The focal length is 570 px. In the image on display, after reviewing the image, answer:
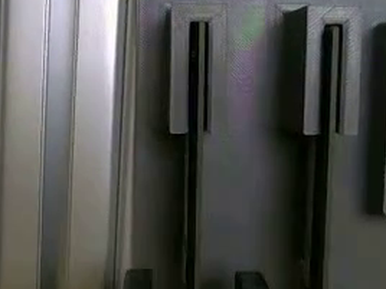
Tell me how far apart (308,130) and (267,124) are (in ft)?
0.074

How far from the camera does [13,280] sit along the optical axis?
18.4 cm

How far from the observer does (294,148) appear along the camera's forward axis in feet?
0.585

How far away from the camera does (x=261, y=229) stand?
0.181m

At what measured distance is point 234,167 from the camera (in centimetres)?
17.8

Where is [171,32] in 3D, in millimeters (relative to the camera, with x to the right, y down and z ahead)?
(-6, -30, 152)

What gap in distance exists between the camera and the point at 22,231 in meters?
0.182

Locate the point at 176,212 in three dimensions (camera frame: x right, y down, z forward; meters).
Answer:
(-0.005, 0.021, 0.179)

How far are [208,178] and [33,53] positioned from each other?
6.8cm

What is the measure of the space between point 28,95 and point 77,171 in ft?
0.095

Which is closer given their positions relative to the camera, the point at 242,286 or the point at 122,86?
the point at 242,286

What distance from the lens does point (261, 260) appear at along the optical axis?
7.16 inches

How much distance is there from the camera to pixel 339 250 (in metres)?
0.184

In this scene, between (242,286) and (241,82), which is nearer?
(242,286)

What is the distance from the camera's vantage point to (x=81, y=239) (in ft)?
0.604

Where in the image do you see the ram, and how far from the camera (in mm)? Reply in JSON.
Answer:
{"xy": [195, 207], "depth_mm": 167}

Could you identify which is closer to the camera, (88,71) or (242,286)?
(242,286)

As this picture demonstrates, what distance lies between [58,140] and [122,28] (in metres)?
0.042
